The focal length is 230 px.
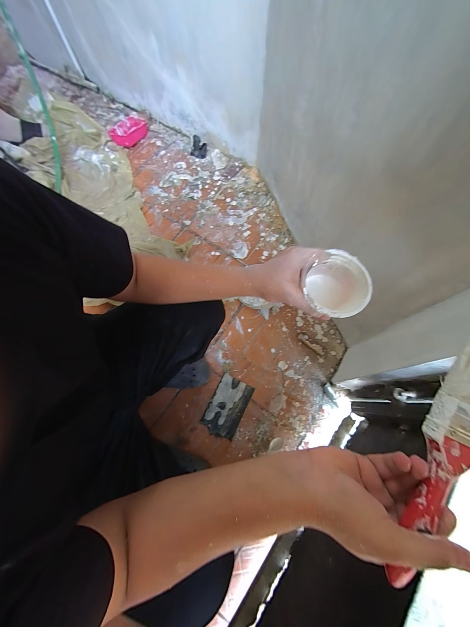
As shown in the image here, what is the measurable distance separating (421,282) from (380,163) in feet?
0.810

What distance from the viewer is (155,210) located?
100.8 cm

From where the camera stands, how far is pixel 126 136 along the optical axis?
3.660 ft

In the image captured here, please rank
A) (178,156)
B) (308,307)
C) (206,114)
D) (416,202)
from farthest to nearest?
(178,156) → (206,114) → (416,202) → (308,307)

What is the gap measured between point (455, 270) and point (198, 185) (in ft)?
3.307

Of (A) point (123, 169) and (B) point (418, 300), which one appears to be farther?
(A) point (123, 169)

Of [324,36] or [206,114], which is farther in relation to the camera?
[206,114]

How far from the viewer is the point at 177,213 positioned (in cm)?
100.2

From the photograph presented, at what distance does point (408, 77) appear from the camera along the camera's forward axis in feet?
1.179

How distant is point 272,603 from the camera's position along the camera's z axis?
1.683ft

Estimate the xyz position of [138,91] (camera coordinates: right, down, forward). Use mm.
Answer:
(-471, -1084, 1108)

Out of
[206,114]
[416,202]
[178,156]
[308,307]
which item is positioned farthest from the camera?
[178,156]

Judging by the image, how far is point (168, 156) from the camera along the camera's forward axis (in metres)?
1.122

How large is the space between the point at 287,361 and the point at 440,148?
612 mm

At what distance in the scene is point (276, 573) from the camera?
53.4 centimetres

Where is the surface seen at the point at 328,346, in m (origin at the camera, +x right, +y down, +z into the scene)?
(0.326, 0.115, 0.787)

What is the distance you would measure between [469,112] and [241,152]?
0.930 metres

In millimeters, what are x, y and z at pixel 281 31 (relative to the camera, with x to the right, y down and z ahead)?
(136, -815, 655)

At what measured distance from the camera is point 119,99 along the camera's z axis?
4.045ft

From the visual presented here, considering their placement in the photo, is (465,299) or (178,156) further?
(178,156)

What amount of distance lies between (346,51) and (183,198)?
2.404 feet

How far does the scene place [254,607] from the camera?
524 mm

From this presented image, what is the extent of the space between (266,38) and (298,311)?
2.800 ft
